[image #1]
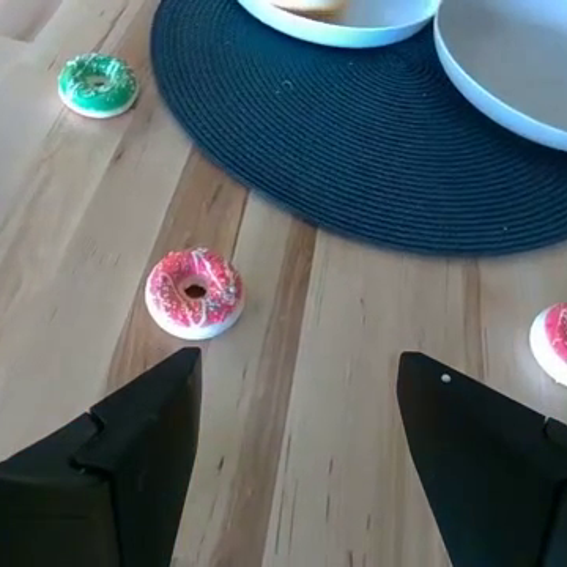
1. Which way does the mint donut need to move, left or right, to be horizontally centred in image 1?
right
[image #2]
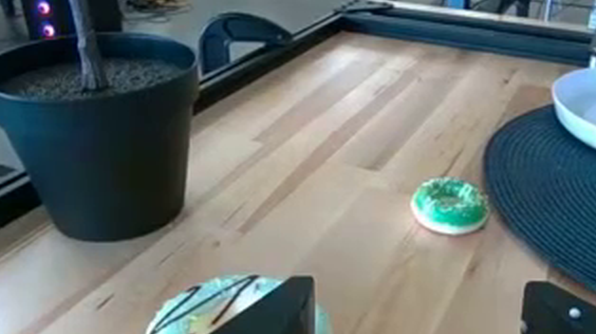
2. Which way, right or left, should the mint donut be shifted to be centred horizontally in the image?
left
